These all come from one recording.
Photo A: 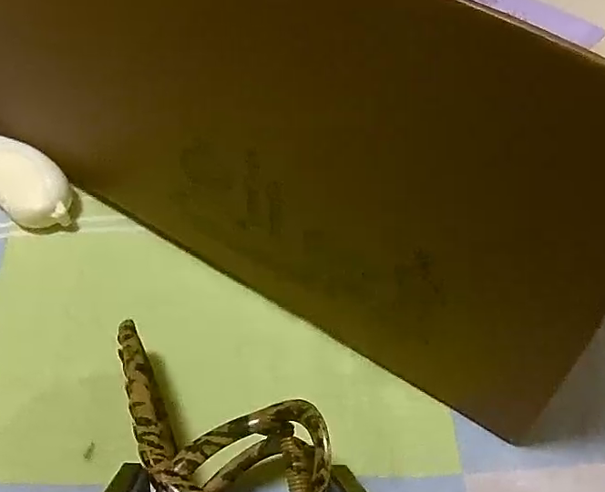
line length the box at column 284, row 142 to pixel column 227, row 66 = 2.4 cm
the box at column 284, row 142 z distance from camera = 17.0 cm
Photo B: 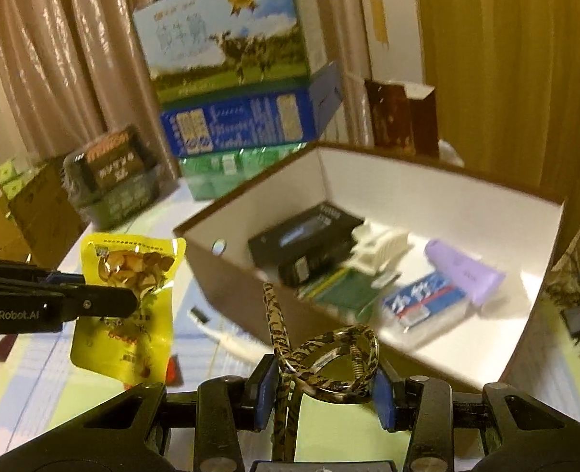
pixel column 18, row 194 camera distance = 104.1 cm
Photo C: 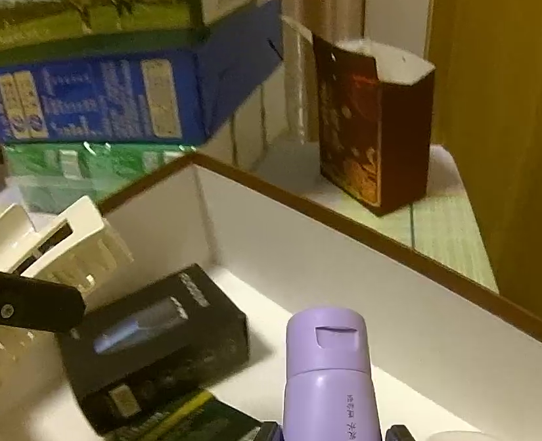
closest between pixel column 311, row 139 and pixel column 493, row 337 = Pixel column 493, row 337
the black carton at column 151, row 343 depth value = 32.5 cm
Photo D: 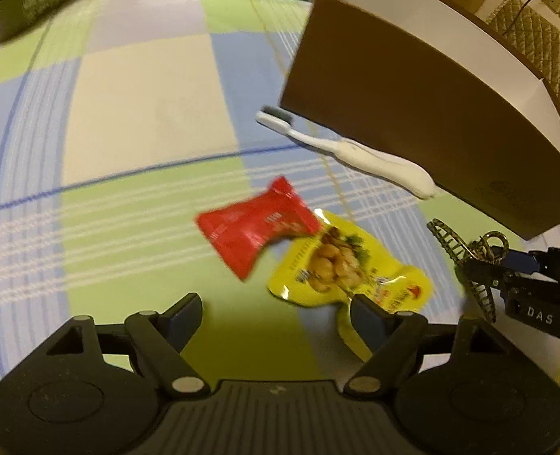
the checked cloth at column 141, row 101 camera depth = 23.0 cm
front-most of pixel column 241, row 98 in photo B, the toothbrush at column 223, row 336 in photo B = The toothbrush at column 223, row 336 in photo B
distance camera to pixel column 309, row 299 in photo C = 36.9 cm
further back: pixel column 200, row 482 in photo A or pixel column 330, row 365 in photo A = Pixel column 330, row 365 in photo A
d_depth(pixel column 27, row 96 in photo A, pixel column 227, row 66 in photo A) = 7.2 cm
